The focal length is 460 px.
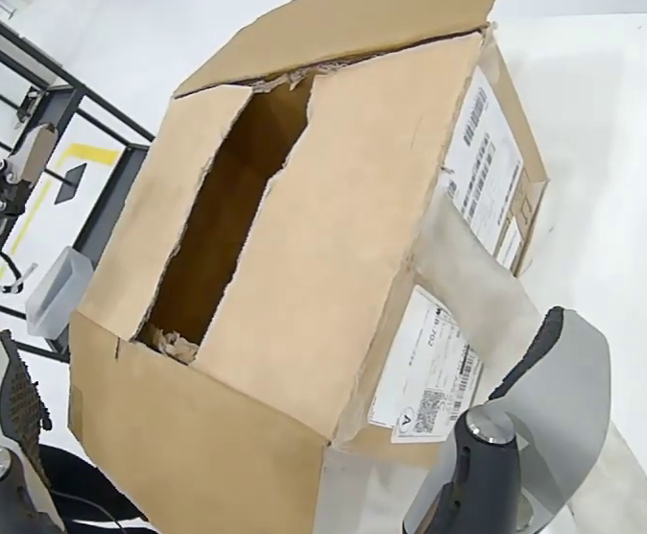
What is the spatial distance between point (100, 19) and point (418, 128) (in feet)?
14.813

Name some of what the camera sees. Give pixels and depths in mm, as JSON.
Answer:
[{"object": "box", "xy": [303, 261], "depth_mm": 267}]

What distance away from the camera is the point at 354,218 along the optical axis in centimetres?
25.8

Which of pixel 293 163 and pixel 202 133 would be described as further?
pixel 202 133

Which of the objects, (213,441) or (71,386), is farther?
(71,386)

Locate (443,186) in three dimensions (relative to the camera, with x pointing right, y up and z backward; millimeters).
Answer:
(59, 40, -248)

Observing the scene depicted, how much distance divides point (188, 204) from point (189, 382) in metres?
0.145

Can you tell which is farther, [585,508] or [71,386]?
[71,386]

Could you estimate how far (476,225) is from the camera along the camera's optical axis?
28.8 cm

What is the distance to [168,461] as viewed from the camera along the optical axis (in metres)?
0.286

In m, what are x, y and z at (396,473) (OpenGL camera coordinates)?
(0.052, -0.158, -0.348)

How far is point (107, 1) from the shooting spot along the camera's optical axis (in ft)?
12.761

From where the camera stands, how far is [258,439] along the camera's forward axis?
239 millimetres

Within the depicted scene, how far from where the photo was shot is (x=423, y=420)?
284mm

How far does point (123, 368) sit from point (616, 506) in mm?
338

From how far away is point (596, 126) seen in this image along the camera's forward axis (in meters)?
0.369

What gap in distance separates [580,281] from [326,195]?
19.3 cm

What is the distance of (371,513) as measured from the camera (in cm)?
34.5
